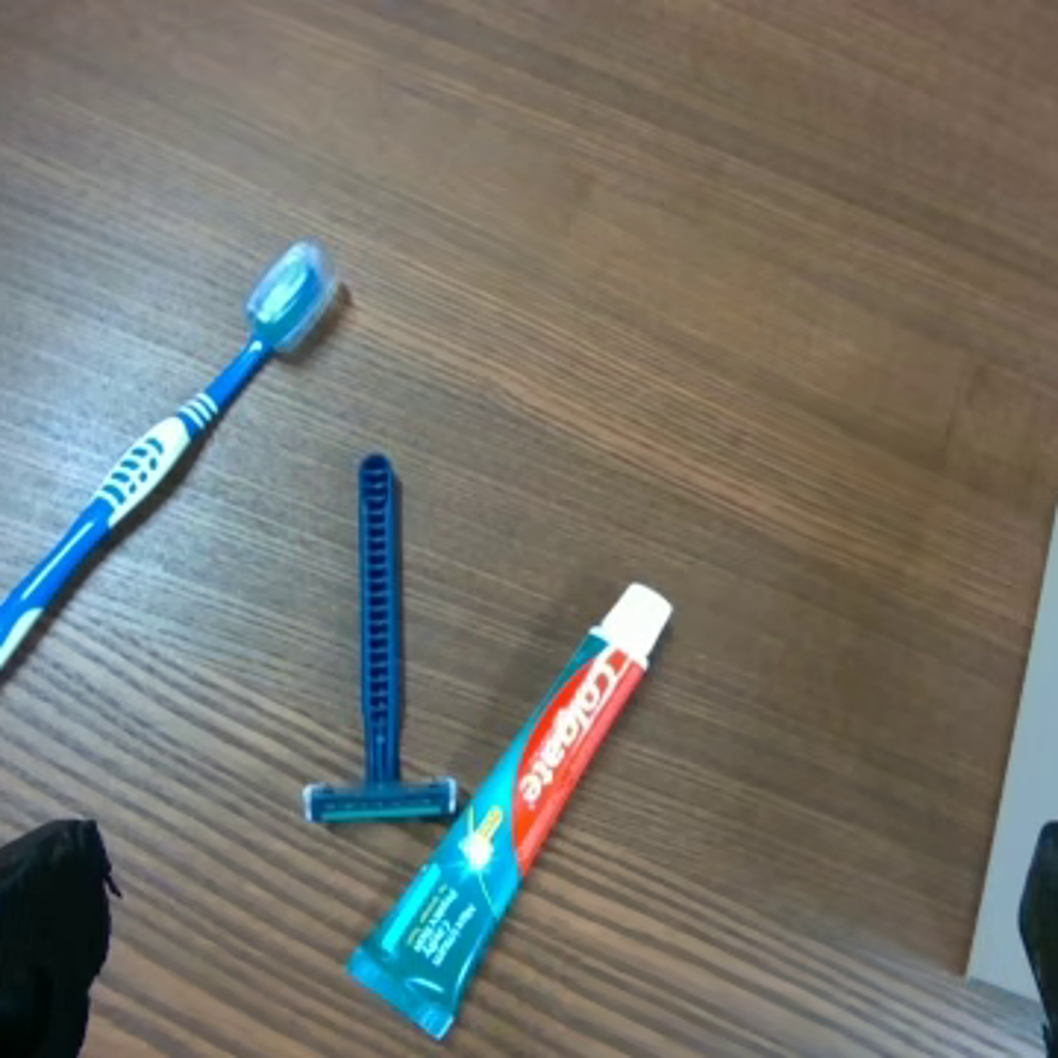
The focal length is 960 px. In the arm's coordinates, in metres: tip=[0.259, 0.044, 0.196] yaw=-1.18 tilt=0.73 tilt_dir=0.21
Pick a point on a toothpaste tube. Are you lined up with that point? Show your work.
Toothpaste tube: pixel (424, 950)
Where the gripper would land if lowered straight down: (457, 813)
Offset right in the image: about -0.008 m
Offset up in the image: about -0.039 m
Image right, in the arm's axes = (cos(yaw), sin(yaw)) = (cos(-1.18), sin(-1.18)) = (0.381, -0.925)
Image up, in the arm's axes = (-sin(yaw), cos(yaw)) = (0.925, 0.381)
Move = offset right * image right + offset up * image up = -0.008 * (0.381, -0.925) + (-0.039) * (0.925, 0.381) = (-0.039, -0.007) m
Goal = tip + move = (0.259, 0.044) + (-0.039, -0.007) = (0.220, 0.037) m
Length of the move = sqrt((-0.039)^2 + (-0.007)^2) = 0.040 m
Lined up (within 0.02 m)? 0.040 >= 0.02, so no
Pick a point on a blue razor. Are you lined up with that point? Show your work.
Blue razor: pixel (389, 797)
Where the gripper would land if lowered straight down: (457, 813)
Offset right in the image: about -0.020 m
Offset up in the image: about 0.004 m
Image right, in the arm's axes = (cos(yaw), sin(yaw)) = (cos(-1.18), sin(-1.18)) = (0.381, -0.925)
Image up, in the arm's axes = (-sin(yaw), cos(yaw)) = (0.925, 0.381)
Move = offset right * image right + offset up * image up = -0.020 * (0.381, -0.925) + 0.004 * (0.925, 0.381) = (-0.004, 0.020) m
Goal = tip + move = (0.259, 0.044) + (-0.004, 0.020) = (0.255, 0.064) m
Length of the move = sqrt((-0.004)^2 + 0.020^2) = 0.02040 m
Lined up (within 0.02 m)? 0.02040 >= 0.02, so no
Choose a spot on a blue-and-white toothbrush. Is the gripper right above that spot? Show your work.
Blue-and-white toothbrush: pixel (292, 295)
Where the gripper would land if lowered straight down: (457, 813)
Offset right in the image: about -0.059 m
Offset up in the image: about 0.158 m
Image right, in the arm's axes = (cos(yaw), sin(yaw)) = (cos(-1.18), sin(-1.18)) = (0.381, -0.925)
Image up, in the arm's axes = (-sin(yaw), cos(yaw)) = (0.925, 0.381)
Move = offset right * image right + offset up * image up = -0.059 * (0.381, -0.925) + 0.158 * (0.925, 0.381) = (0.124, 0.115) m
Goal = tip + move = (0.259, 0.044) + (0.124, 0.115) = (0.383, 0.159) m
Length of the move = sqrt(0.124^2 + 0.115^2) = 0.169 m
Lined up (within 0.02 m)? 0.169 >= 0.02, so no
